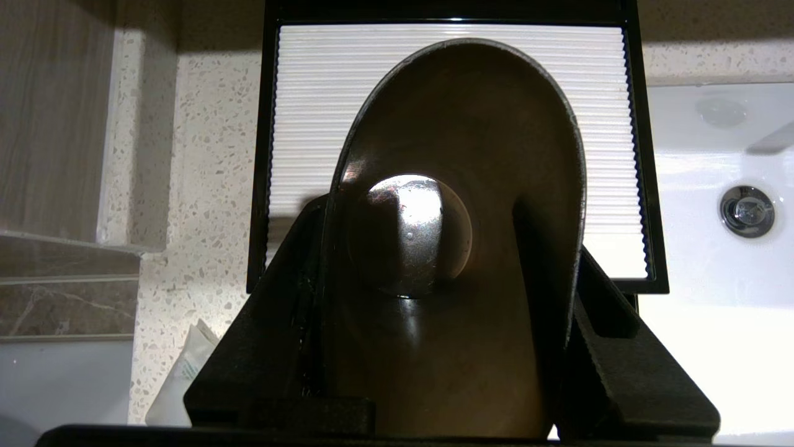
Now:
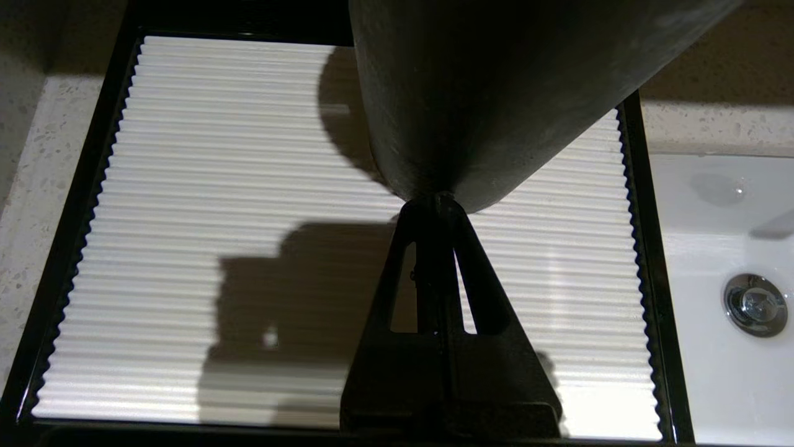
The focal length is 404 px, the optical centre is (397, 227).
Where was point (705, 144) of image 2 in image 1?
[701, 77]
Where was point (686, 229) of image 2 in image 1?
[689, 150]
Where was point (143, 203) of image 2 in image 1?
[304, 146]
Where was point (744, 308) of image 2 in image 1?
[737, 215]
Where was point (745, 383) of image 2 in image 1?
[733, 274]
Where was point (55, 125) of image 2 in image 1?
[192, 94]
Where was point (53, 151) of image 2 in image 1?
[195, 115]
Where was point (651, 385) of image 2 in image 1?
[642, 244]
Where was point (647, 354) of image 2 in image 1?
[640, 226]
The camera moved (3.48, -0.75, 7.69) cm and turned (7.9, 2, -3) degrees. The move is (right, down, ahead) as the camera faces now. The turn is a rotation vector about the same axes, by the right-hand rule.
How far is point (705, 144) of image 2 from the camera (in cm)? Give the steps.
In image 1: (701, 77)
Lens distortion: small
Corrected for the turn = (701, 77) rotated by (-7.9, -2, 3) degrees = (674, 155)
Disparity in x = 674 − 705 = -31 px
Pixels from centre = 674 − 397 = 277 px
Depth = (focal length × move right − pixels from centre × move ahead) / disparity = (404 × 3.48 − 277 × 7.69) / (-31) = (1405.92 − 2130.13) / (-31) = -724.21 / (-31) = 23.4 cm
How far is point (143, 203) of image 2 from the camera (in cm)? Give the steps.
In image 1: (304, 146)
Lens distortion: small
Corrected for the turn = (304, 146) rotated by (-7.9, -2, 3) degrees = (294, 197)
Disparity in x = 294 − 143 = 151 px
Pixels from centre = 294 − 397 = -103 px
Depth = (focal length × move right − pixels from centre × move ahead) / disparity = (404 × 3.48 − (-103) × 7.69) / 151 = (1405.92 − (-792.07)) / 151 = 2197.99 / 151 = 14.6 cm
